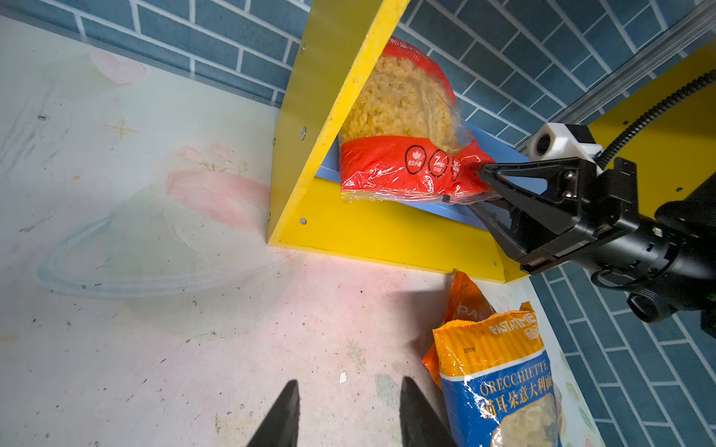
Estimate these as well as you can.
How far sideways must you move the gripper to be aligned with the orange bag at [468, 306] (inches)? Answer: right: 7.5 in
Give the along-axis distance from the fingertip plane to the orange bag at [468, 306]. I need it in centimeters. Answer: 24.3 cm
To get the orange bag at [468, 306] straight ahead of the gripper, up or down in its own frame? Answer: down
